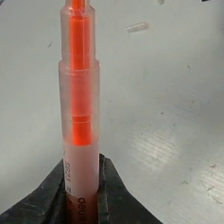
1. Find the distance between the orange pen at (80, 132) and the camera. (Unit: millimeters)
96 mm
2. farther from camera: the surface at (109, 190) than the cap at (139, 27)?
no
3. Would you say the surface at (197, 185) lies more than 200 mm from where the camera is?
yes
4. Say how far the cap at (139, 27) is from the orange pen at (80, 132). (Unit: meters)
0.523 m
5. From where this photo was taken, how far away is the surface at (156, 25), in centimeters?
58.3 cm
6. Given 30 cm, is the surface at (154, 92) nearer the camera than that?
no
